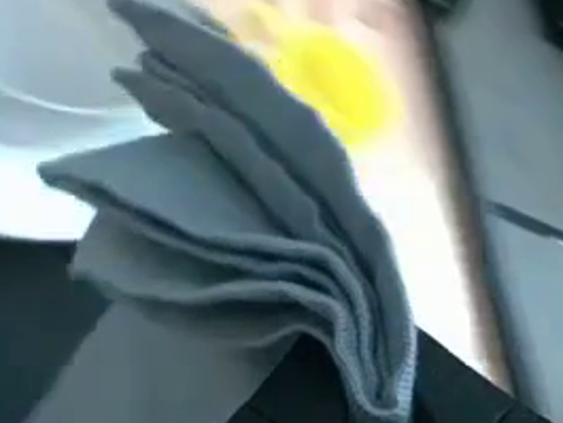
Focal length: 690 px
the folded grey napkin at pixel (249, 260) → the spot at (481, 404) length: 1.7 in.
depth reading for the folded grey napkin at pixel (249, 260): 4.1 in.
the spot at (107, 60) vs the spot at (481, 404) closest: The spot at (481, 404).
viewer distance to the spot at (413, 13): 30.3 in.
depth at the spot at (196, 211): 4.4 in.
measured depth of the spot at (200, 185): 4.5 in.
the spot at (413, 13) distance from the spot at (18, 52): 18.9 in.
